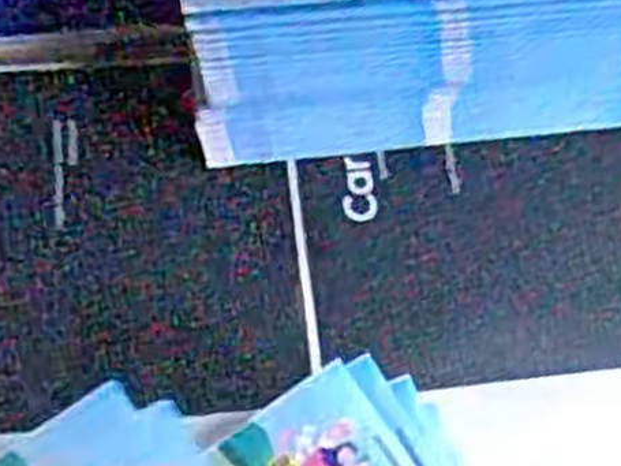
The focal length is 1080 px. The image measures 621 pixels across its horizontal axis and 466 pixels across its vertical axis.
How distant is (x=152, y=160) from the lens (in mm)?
780

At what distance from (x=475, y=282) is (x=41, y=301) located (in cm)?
29.8

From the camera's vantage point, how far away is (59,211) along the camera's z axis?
76.7cm

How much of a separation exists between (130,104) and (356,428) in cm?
31.6

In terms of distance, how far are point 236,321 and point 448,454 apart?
0.576 ft

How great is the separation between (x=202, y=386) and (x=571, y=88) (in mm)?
330

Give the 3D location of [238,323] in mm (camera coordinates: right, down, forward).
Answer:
(-49, 62, 737)

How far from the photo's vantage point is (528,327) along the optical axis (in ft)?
2.43

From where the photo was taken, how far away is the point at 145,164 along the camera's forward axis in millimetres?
779

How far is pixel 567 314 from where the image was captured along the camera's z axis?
74.4cm

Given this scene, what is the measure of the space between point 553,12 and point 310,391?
0.32 meters

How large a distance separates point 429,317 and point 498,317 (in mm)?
49

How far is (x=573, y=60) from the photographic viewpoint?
756 mm

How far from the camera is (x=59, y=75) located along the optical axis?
78.6cm

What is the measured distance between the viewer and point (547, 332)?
0.74m

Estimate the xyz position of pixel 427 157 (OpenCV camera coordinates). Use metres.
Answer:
(0.085, -0.053, 0.780)

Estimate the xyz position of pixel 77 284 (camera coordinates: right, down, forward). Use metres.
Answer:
(-0.160, 0.036, 0.752)

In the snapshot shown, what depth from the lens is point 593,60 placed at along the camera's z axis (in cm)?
75.5
